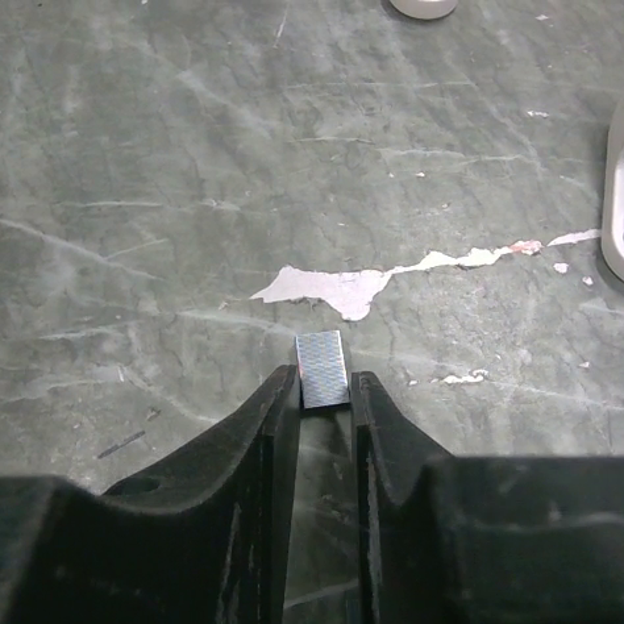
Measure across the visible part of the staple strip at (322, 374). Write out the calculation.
True size ≈ 2.1 cm
Opposite edges: (317, 333), (327, 407)
Apparent size = √((327 - 317)² + (407 - 333)²) = 75 px
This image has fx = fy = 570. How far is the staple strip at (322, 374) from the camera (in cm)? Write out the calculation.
Depth = focal length · true size / apparent size = 570 · 2.1 / 75 = 16.0 cm
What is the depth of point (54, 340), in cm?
15.6
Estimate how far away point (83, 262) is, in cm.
16.5
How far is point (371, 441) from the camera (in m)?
0.094
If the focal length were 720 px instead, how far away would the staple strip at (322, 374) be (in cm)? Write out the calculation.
Depth = focal length · true size / apparent size = 720 · 2.1 / 75 = 20.2 cm
